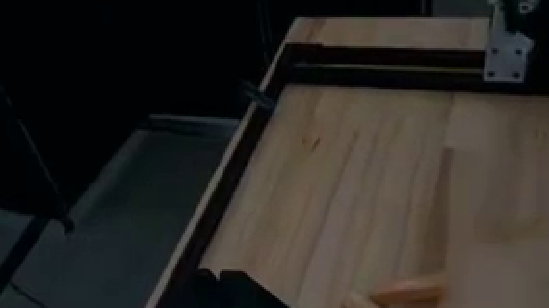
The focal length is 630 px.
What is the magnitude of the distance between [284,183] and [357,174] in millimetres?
96

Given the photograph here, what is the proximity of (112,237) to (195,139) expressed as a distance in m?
0.518

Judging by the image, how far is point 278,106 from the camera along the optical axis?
981mm

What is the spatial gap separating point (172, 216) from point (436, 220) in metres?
1.380

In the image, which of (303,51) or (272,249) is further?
(303,51)

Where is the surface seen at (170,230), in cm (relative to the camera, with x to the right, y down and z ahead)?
(-34.2, 24.8, 200.3)

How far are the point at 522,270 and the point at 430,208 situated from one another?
126 mm

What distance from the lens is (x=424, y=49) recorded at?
102.0cm

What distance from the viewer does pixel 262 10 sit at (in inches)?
72.32

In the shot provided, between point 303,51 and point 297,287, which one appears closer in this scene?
point 297,287

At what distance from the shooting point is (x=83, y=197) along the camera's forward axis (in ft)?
7.093

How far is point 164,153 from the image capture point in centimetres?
228.9

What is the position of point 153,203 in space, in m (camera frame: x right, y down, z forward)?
(-0.419, 0.168, 2.103)

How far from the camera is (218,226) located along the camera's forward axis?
0.812m

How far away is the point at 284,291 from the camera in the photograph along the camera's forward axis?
0.726 m

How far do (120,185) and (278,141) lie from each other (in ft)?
4.550

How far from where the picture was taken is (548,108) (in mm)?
895

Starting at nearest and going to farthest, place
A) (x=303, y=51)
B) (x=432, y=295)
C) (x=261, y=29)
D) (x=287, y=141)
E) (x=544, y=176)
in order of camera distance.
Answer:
(x=432, y=295) < (x=544, y=176) < (x=287, y=141) < (x=303, y=51) < (x=261, y=29)

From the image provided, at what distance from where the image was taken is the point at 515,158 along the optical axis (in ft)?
2.750

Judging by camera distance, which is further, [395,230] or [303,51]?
[303,51]

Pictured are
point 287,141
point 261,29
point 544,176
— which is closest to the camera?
point 544,176

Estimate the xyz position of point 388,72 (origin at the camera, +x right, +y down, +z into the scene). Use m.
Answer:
(0.163, -0.120, 0.983)

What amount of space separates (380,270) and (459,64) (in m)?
0.384
